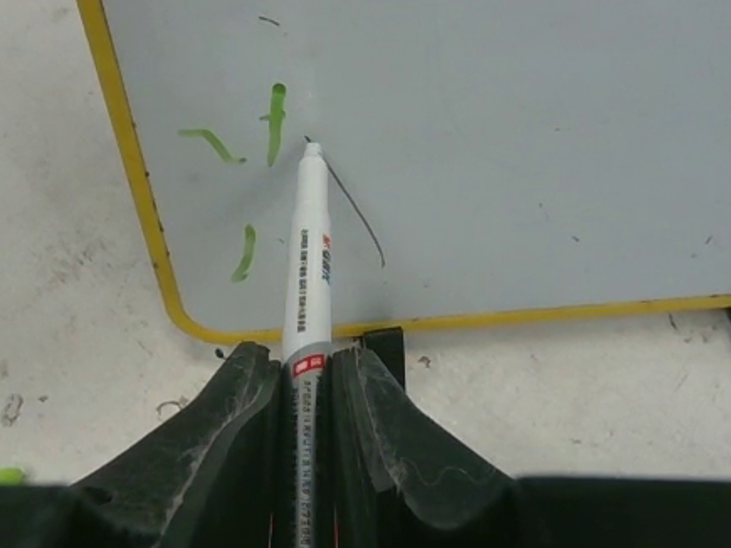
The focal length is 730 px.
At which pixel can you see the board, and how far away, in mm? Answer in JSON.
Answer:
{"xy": [656, 120], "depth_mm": 206}

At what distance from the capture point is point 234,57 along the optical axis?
0.180m

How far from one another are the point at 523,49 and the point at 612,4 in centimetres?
2.3

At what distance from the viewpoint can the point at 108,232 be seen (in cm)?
28.7

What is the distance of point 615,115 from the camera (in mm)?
203

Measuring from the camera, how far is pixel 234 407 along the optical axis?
10.3 centimetres

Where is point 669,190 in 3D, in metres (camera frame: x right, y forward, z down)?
(0.091, 0.225, -0.025)

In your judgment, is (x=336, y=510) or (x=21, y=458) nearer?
(x=336, y=510)

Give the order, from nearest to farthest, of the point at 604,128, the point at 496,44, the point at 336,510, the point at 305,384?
the point at 336,510
the point at 305,384
the point at 496,44
the point at 604,128

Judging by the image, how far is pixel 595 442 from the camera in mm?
268

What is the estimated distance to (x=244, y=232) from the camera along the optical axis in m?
0.221

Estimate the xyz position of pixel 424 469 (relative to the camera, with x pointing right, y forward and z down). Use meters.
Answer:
(0.006, 0.082, 0.022)

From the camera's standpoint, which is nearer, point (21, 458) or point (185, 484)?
point (185, 484)

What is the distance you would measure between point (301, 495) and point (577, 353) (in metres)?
0.189

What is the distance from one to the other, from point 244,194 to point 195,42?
4.9 centimetres

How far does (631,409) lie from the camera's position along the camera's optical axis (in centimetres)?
27.3

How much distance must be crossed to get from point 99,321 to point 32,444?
50 millimetres

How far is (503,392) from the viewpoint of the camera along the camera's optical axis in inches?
10.72
